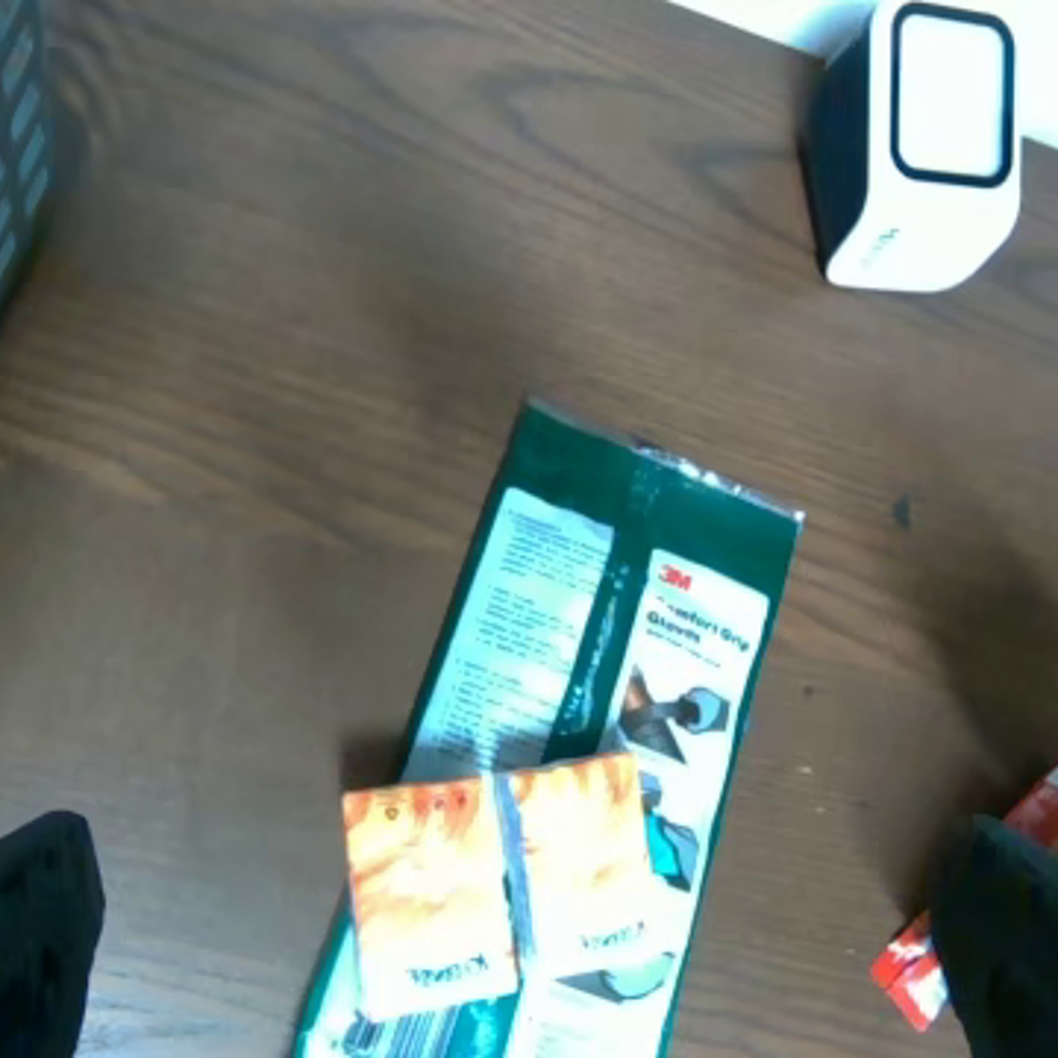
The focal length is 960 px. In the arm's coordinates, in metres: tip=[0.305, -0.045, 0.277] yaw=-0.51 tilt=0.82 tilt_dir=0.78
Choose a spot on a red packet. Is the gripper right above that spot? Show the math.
Red packet: at (903, 971)
Going straight down, the gripper lands at: (288, 851)
Error right in the picture: about 0.261 m
Error up in the picture: about -0.047 m
Picture right, in the arm's axes = (cos(yaw), sin(yaw)) = (cos(-0.51), sin(-0.51)) = (0.873, -0.488)
Picture up, in the arm's axes = (-sin(yaw), cos(yaw)) = (0.488, 0.873)
Move = error right * picture right + error up * picture up = 0.261 * (0.873, -0.488) + (-0.047) * (0.488, 0.873) = (0.205, -0.168) m
Goal = tip + move = (0.305, -0.045) + (0.205, -0.168) = (0.510, -0.213) m
Length of the move = sqrt(0.205^2 + (-0.168)^2) = 0.265 m
Lined up (within 0.02 m)? 0.265 >= 0.02, so no
